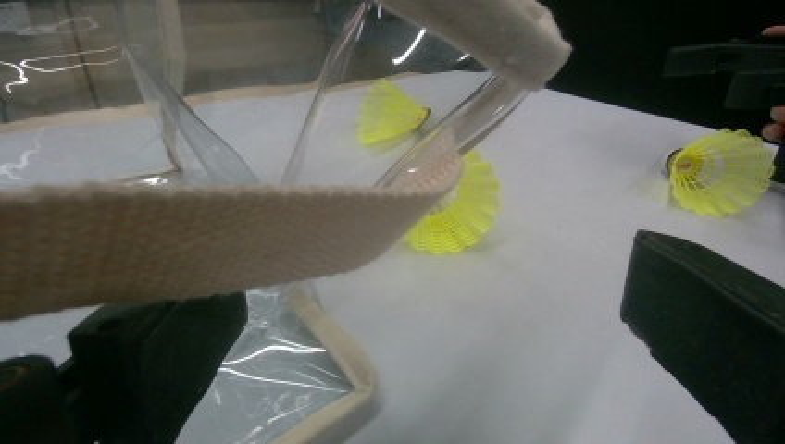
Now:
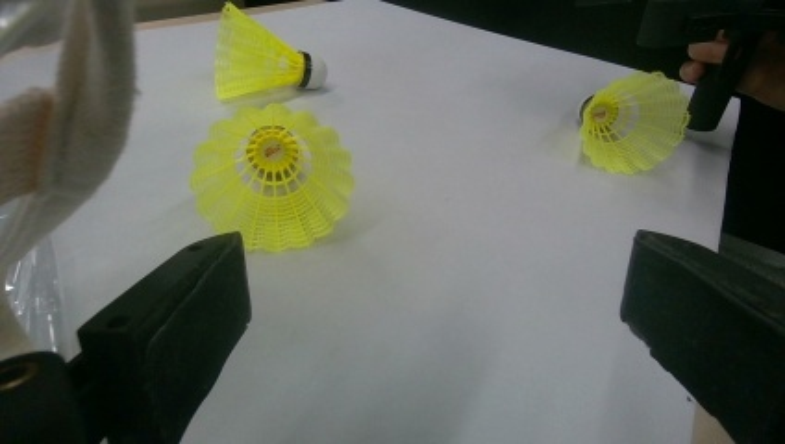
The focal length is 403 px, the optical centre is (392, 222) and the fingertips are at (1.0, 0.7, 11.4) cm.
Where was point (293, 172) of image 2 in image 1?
[440, 198]
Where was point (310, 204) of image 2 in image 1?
[457, 221]
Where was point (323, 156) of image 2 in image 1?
[470, 185]
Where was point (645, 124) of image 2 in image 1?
[730, 174]
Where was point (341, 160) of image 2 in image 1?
[488, 187]
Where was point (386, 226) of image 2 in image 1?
[514, 242]
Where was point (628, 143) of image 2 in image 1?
[714, 190]
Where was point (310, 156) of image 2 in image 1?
[456, 185]
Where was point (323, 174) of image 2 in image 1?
[468, 199]
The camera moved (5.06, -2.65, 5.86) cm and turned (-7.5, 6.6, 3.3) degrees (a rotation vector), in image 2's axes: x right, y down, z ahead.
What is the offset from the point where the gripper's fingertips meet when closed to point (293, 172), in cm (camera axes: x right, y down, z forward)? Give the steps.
Same point in image 1: (440, 198)
Lens distortion: small
Corrected for the turn = (440, 198) rotated by (7.5, -6.6, -3.3) degrees = (391, 143)
Shift in x = 391 - 293 = 98 px
Pixels from centre = 391 - 392 = -1 px
Depth = (focal length * move right - pixels from centre * move ahead) / shift = (403 * 5.06 - (-1) * 5.86) / 98 = (2039.18 - (-5.86)) / 98 = 2045.04 / 98 = 20.9 cm
Right of the camera = (x - centre x) * depth / focal length = (293 - 392) * 20.9 / 403 = -5.1 cm
Down from the camera = (y - centre y) * depth / focal length = (172 - 222) * 20.9 / 403 = -2.6 cm
Offset = (right, down, depth) - fingertips = (-5.1, -2.6, 20.9) - (1.0, 0.7, 11.4) = (-6.1, -3.3, 9.5) cm
Is that point where the fingertips would close? no
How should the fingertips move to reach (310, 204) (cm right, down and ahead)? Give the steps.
Same point in image 1: (457, 221)
Lens distortion: small
Corrected for the turn = (457, 221) rotated by (7.5, -6.6, -3.3) degrees = (409, 166)
Shift in x = 409 - 310 = 99 px
Pixels from centre = 409 - 392 = 17 px
Depth = (focal length * move right - pixels from centre * move ahead) / shift = (403 * 5.06 - 17 * 5.86) / 99 = (2039.18 - 99.62) / 99 = 1939.56 / 99 = 19.6 cm
Right of the camera = (x - centre x) * depth / focal length = (310 - 392) * 19.6 / 403 = -4.0 cm
Down from the camera = (y - centre y) * depth / focal length = (204 - 222) * 19.6 / 403 = -0.9 cm
Offset = (right, down, depth) - fingertips = (-4.0, -0.9, 19.6) - (1.0, 0.7, 11.4) = (-5.0, -1.6, 8.2) cm
Is that point where the fingertips would close? no
